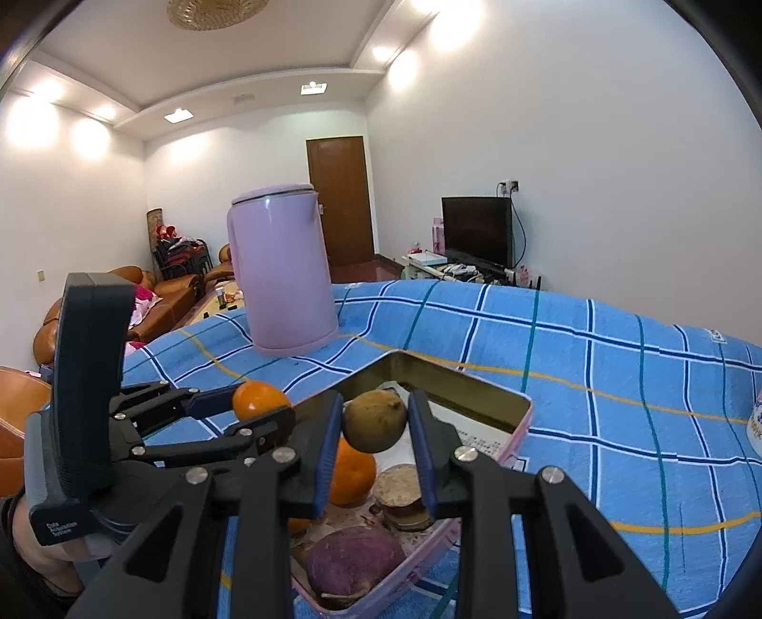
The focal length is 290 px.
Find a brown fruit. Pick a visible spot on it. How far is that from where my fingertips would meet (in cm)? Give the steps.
Where the fingertips would meet: at (375, 406), depth ≈ 12.9 cm
Brown fruit: at (374, 420), depth ≈ 11.2 cm
Forward = object depth − fingertip depth = 11.2 − 12.9 = -1.7 cm
Right of the fingertips ≈ 0.0 cm
Down from the fingertips ≈ 0.1 cm
Straight-line distance = √(forward² + right² + down²) = √((-1.7)² + 0.0² + 0.1²) = 1.7 cm
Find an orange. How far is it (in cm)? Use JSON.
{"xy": [255, 398], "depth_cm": 17.9}
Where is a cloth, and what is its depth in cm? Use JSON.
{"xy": [596, 394], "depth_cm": 23.5}
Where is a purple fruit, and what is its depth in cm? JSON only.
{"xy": [350, 559], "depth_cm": 10.1}
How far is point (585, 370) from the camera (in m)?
0.267
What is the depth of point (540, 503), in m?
0.056
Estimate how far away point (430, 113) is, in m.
2.139
